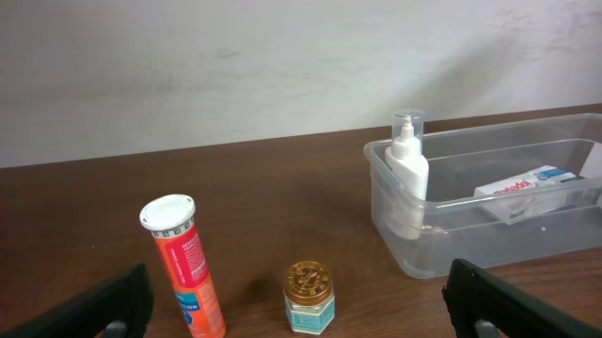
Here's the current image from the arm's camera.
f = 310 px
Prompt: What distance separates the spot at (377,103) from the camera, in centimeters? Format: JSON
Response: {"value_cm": 63.1}

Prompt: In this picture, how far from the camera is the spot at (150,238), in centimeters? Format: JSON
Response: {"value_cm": 38.1}

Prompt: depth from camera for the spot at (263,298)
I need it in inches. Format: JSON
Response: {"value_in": 11.6}

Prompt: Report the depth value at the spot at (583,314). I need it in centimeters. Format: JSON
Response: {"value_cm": 26.0}

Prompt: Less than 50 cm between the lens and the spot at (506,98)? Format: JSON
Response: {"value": false}

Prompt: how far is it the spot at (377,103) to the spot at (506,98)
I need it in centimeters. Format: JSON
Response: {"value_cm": 29.4}

